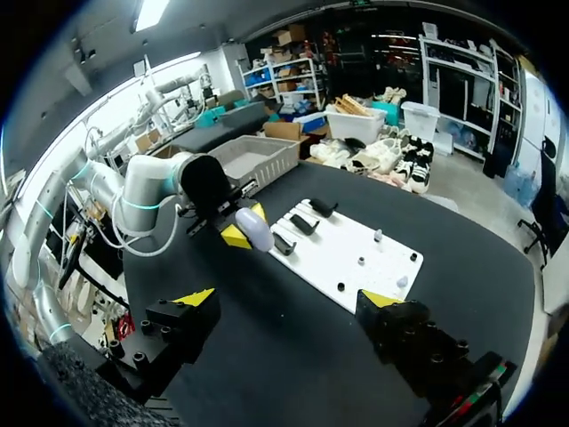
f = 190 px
I'm trying to figure out if point (216,310) or point (274,206) is closer to the camera. Which?
Answer:
point (216,310)
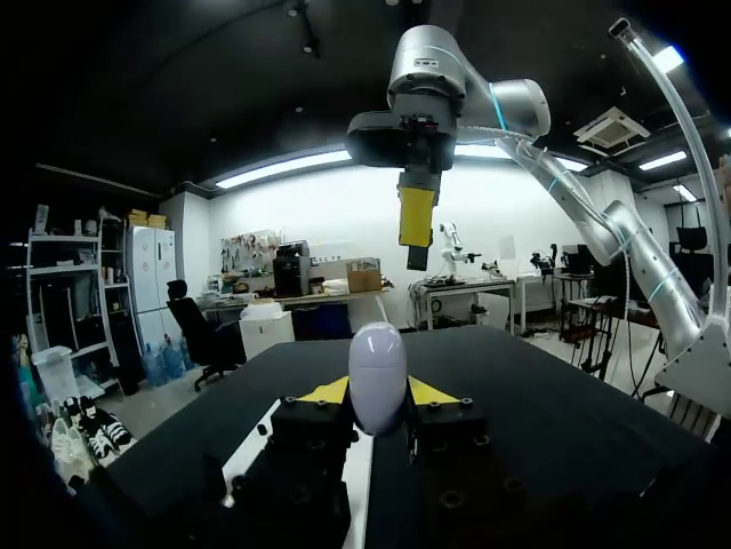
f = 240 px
I'm trying to figure out if point (348,315) or point (471,255) is closer to the camera. Which?
Answer:
point (471,255)
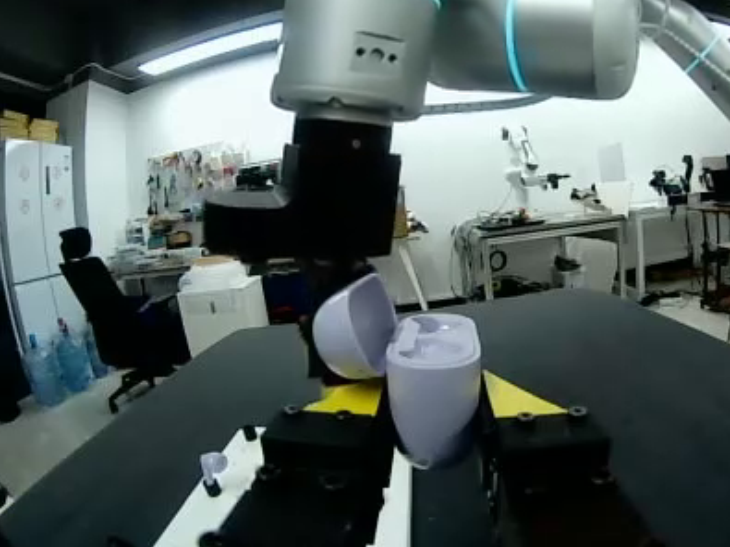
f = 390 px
I'm trying to figure out if point (681,133) or point (705,215) is closer to the camera. Which?
Answer:
point (705,215)
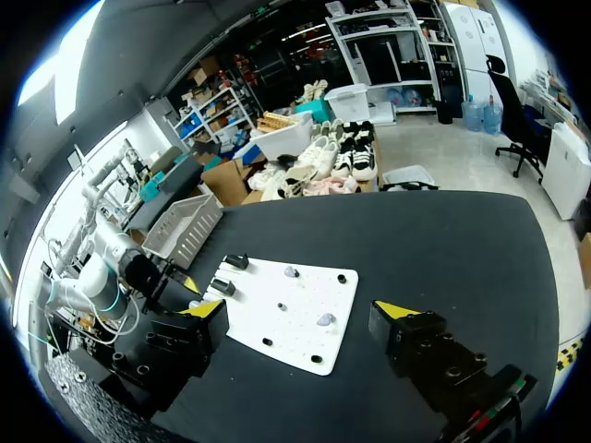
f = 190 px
I'm trying to figure out if point (290,227) or point (353,257) is closer to the camera. Which?
Answer:
point (353,257)
